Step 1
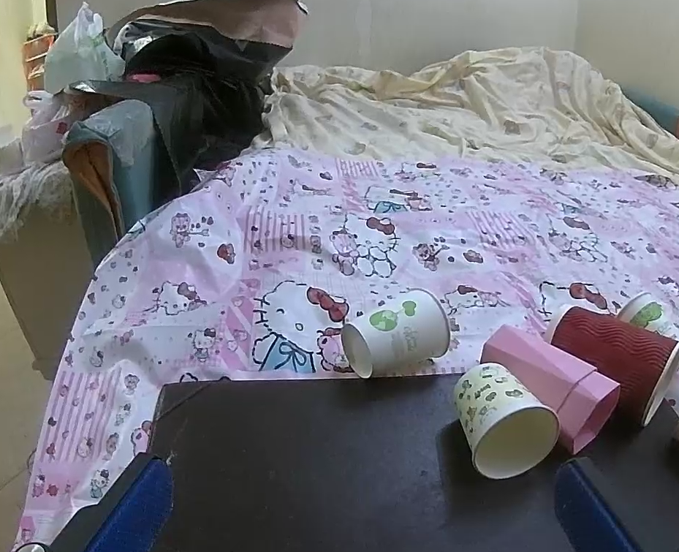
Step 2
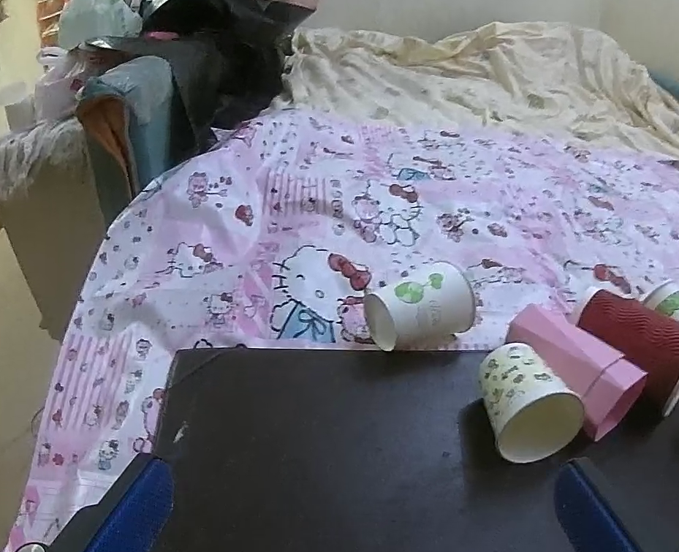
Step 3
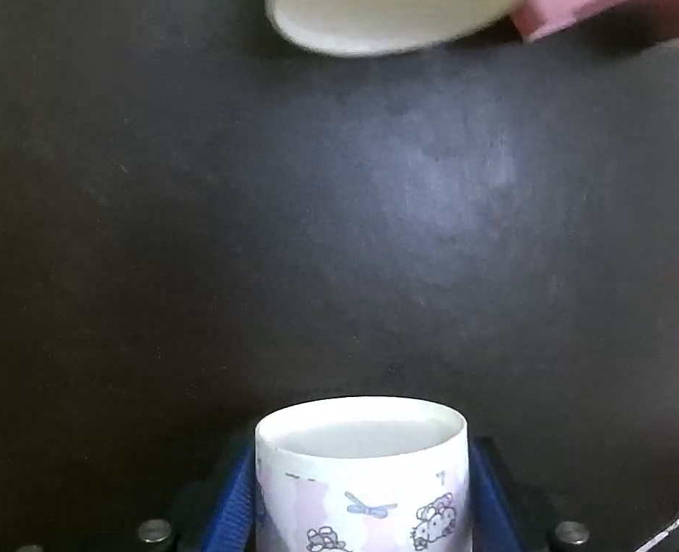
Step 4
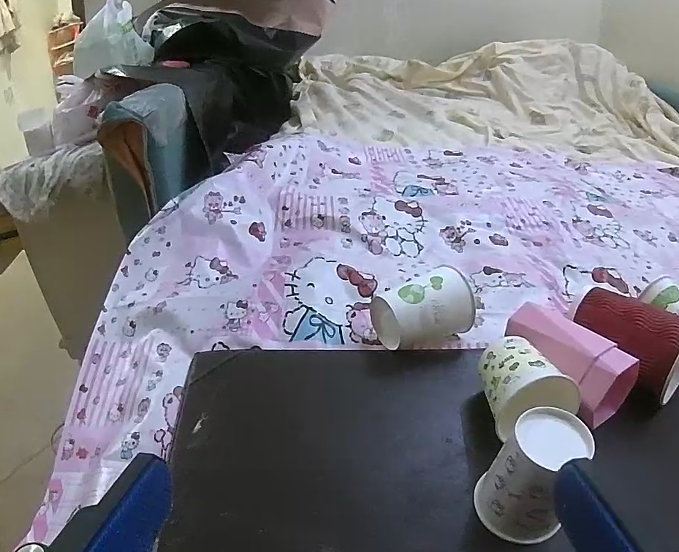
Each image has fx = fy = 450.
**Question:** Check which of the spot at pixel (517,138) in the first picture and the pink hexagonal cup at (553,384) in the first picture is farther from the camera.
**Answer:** The spot at pixel (517,138) in the first picture.

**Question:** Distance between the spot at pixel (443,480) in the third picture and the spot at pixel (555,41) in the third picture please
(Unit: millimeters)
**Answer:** About 171 mm.

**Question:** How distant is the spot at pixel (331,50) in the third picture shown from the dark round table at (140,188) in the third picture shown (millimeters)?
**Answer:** About 69 mm.

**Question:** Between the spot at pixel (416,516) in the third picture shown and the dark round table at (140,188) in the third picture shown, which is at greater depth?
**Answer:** The dark round table at (140,188) in the third picture shown.

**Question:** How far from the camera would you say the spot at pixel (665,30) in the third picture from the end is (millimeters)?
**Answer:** About 1112 mm.

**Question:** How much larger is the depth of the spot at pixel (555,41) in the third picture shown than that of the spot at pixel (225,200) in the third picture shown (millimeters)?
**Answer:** About 27 mm.

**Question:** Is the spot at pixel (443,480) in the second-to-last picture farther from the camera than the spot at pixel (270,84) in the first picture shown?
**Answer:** No.

